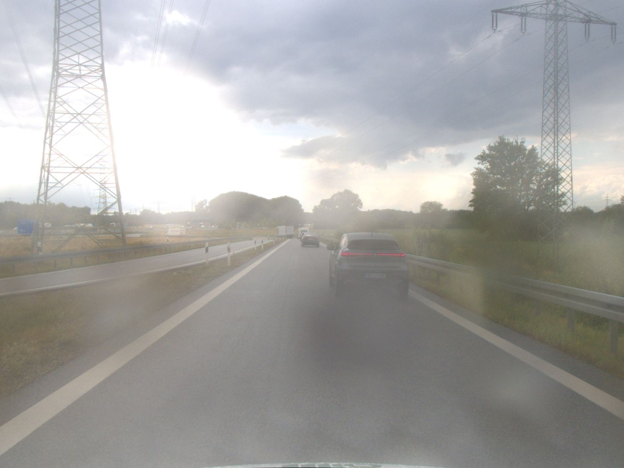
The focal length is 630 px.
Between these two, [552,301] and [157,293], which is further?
[157,293]

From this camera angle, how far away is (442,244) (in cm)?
2931

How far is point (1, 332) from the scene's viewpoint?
10314mm

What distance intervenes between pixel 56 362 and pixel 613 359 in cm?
680

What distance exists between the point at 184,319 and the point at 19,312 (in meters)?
3.49

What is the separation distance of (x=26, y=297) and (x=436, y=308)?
9.38 metres

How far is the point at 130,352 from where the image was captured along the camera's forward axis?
7.87 m

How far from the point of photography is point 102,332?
31.8 ft

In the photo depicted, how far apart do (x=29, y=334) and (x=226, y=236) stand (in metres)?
19.1

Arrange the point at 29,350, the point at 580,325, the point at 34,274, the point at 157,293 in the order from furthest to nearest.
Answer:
the point at 34,274 → the point at 157,293 → the point at 580,325 → the point at 29,350

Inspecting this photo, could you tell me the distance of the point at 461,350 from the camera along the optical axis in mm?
8437

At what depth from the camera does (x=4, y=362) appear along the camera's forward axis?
7.59 m

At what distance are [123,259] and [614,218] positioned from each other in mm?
32221

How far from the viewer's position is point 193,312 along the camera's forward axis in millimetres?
11907

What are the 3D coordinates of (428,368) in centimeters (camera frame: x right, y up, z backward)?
(133, -146, -722)

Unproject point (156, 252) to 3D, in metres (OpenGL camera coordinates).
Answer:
(-12.61, -1.40, -50.83)

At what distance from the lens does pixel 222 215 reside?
28951mm

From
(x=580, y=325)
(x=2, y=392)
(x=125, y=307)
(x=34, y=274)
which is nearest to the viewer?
(x=2, y=392)

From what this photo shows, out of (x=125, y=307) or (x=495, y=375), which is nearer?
(x=495, y=375)

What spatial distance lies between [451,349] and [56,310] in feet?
27.2

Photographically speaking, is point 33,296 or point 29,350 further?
point 33,296

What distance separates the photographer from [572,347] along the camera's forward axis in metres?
8.70

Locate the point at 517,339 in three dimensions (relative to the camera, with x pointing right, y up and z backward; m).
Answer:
(3.08, -1.51, -9.54)
